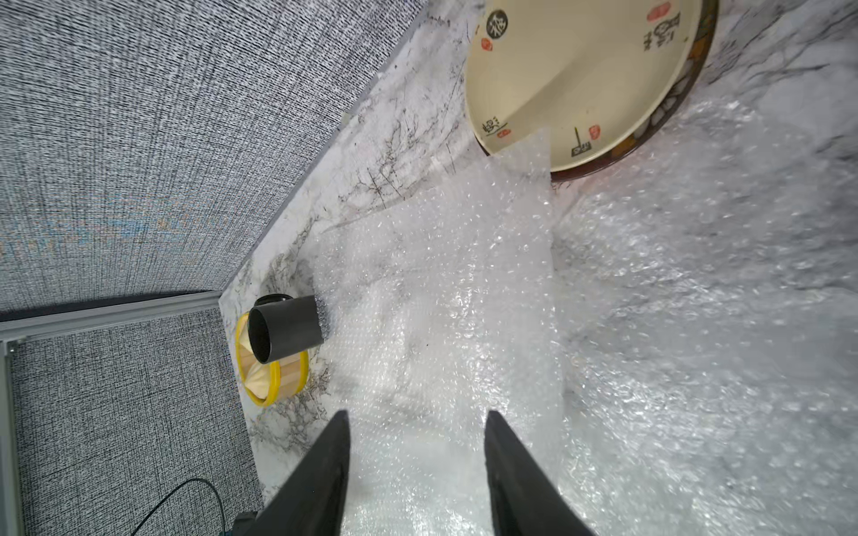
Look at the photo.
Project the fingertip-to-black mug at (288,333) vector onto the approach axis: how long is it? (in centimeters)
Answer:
The black mug at (288,333) is 28.4 centimeters ahead.
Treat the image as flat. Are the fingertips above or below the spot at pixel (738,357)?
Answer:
The fingertips appear below the spot at pixel (738,357) in the image.
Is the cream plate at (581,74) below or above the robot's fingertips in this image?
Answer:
In the image, the cream plate at (581,74) is above the robot's fingertips.
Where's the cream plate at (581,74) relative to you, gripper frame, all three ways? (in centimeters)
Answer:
12.0 centimeters to the right, 10.4 centimeters up and 19.7 centimeters forward in the hand's frame.
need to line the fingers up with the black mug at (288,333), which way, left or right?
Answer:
Hmm, left.
